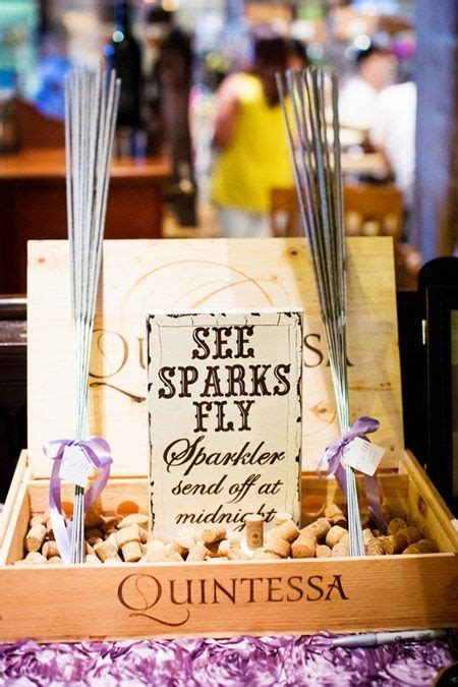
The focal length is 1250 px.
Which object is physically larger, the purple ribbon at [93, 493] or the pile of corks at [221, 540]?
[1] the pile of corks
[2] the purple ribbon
1
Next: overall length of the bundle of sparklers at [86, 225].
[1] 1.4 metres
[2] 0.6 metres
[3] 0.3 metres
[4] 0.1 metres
2
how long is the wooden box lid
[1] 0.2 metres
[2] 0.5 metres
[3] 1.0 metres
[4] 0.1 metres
2
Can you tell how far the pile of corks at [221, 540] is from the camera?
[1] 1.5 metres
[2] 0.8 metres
1
